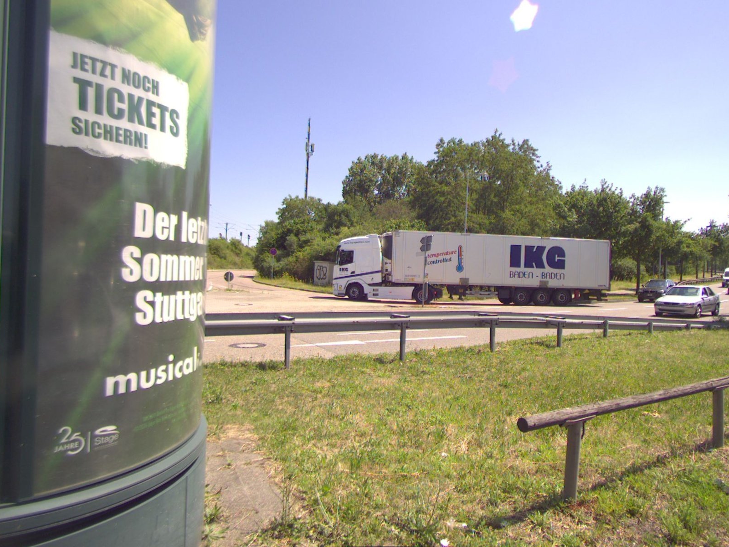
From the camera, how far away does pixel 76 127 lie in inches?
63.0

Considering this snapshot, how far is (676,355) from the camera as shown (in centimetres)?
805

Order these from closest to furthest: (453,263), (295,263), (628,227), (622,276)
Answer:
(453,263)
(628,227)
(295,263)
(622,276)

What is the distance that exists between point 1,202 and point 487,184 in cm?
4250

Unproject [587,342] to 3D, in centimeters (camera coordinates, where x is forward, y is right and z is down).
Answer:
(907, 463, 138)

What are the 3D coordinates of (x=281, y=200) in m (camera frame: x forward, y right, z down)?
(54.98, -9.91, -8.44)

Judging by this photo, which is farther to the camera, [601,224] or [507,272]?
[601,224]

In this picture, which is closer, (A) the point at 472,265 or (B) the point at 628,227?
(A) the point at 472,265

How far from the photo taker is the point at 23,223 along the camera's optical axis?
1.45m

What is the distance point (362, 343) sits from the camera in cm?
999

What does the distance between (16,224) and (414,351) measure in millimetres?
7002

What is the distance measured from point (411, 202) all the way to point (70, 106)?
47.9 meters

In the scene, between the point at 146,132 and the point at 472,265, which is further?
the point at 472,265

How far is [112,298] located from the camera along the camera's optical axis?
1.66m

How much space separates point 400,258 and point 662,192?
27735 mm

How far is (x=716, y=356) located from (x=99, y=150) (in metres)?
9.87

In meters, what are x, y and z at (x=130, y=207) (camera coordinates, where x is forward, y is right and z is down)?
(1.74, -0.88, -0.24)

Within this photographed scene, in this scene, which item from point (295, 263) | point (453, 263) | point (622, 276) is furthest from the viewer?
point (622, 276)

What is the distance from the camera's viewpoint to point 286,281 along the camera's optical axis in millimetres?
36239

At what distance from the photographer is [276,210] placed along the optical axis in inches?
2120

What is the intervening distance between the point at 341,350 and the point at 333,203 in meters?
41.4

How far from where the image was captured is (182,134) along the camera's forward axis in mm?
2004

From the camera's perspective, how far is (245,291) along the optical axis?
1023 inches
